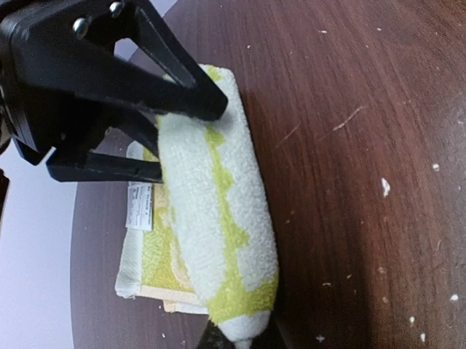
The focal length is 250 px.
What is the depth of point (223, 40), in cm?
17.8
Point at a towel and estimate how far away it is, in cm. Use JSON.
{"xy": [220, 222], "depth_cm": 7.7}
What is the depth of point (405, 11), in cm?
7.8
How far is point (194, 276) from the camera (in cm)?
7.5
